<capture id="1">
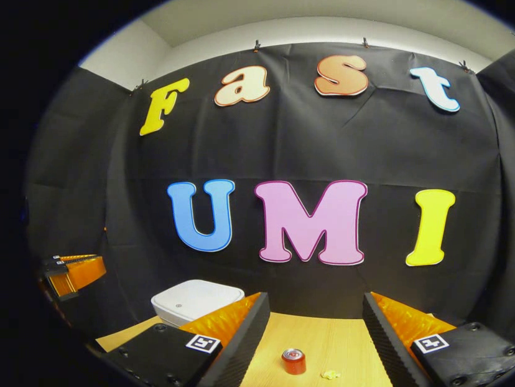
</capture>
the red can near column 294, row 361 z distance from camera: 34.0 cm.
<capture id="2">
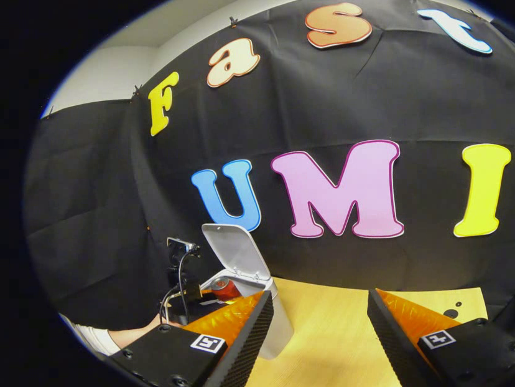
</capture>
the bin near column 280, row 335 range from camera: 45.8 cm.
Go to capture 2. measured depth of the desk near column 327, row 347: 41.1 cm.
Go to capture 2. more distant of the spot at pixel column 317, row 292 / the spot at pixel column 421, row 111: The spot at pixel column 317, row 292.
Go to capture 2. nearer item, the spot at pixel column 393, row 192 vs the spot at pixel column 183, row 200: The spot at pixel column 393, row 192.
